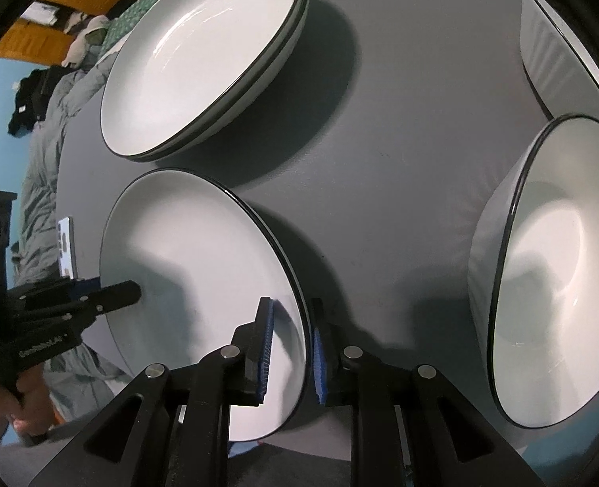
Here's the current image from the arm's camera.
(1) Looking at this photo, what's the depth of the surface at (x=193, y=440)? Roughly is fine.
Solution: 4cm or so.
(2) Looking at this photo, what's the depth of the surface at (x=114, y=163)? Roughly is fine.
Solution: 18cm or so.
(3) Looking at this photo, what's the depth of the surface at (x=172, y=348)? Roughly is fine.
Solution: 15cm or so.
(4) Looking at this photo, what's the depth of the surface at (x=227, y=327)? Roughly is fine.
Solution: 14cm or so.
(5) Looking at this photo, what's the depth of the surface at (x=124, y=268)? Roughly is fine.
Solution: 15cm or so.
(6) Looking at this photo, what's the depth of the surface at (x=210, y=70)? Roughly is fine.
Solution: 12cm or so.
